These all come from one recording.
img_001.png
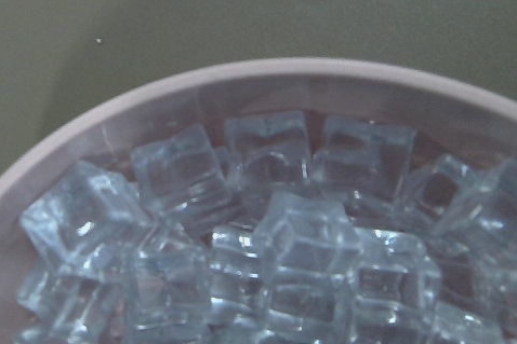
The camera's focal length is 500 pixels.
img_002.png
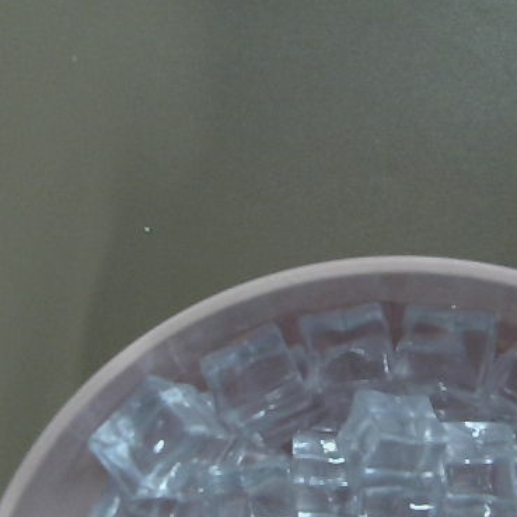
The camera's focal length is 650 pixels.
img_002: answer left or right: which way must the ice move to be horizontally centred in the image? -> right
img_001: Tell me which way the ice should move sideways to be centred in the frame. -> right
